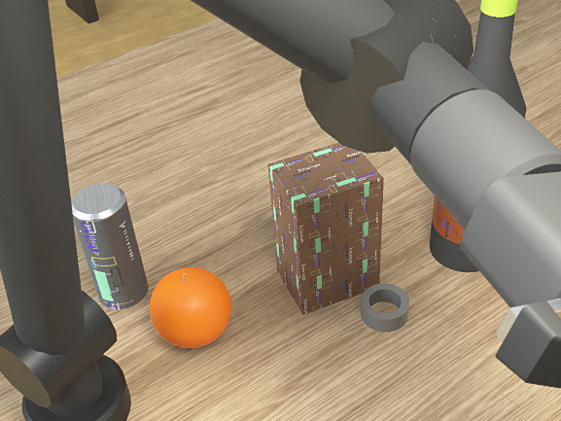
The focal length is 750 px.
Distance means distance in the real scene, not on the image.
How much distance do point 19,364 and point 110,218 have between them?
168 mm

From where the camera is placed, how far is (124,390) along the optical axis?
671 millimetres

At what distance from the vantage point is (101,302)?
0.785m

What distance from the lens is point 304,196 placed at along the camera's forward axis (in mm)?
674

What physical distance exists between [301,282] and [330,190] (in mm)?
106

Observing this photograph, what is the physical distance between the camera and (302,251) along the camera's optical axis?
27.77 inches

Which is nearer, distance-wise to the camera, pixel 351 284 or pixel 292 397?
pixel 292 397

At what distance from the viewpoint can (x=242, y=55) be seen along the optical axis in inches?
46.03

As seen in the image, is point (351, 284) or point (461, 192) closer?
point (461, 192)

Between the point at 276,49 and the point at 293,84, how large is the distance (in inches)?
28.46

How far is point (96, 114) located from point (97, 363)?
0.478m

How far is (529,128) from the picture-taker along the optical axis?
33.4 centimetres

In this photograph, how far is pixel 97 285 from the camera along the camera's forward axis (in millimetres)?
763

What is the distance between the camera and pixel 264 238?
85.3 cm

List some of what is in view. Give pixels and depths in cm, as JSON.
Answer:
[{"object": "box", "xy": [327, 225], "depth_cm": 69.7}, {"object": "can", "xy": [110, 245], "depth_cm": 72.0}]

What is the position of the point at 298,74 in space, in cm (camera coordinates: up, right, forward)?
(20.4, 2.6, 111.8)

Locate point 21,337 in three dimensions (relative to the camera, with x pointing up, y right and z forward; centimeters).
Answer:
(-9.8, -19.9, 57.9)
